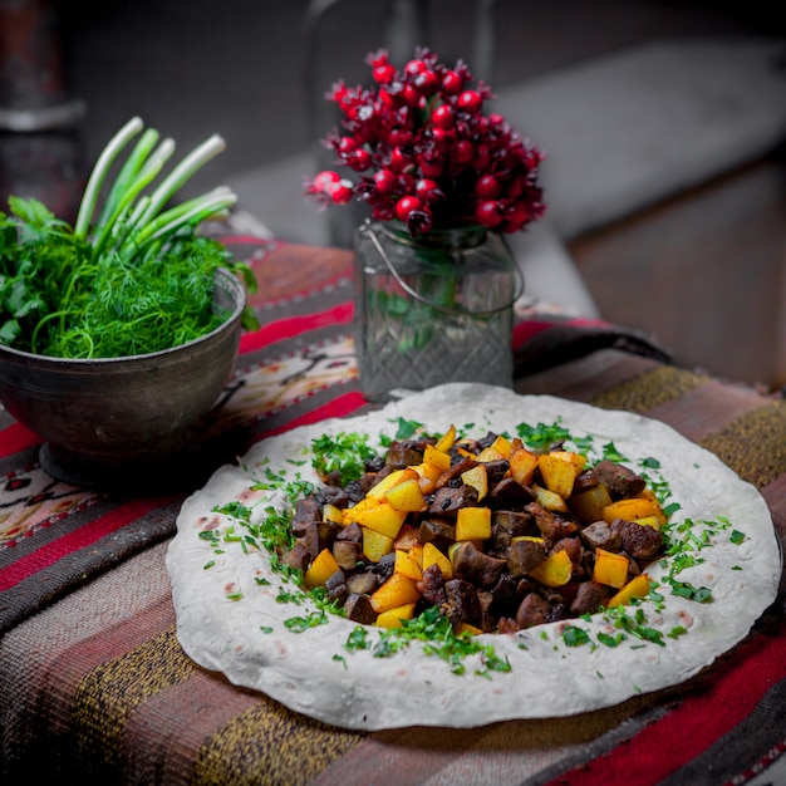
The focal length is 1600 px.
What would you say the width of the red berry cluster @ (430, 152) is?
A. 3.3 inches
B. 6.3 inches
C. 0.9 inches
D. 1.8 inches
B
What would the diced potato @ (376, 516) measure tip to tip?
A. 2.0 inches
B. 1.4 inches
B
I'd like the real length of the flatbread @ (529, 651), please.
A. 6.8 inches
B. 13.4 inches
B
